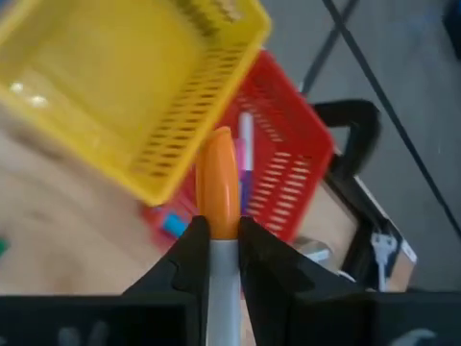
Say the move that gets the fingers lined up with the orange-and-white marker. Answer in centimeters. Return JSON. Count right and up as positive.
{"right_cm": -0.3, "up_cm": 1.1}

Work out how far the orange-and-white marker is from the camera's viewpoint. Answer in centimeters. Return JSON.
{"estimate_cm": 10.0}

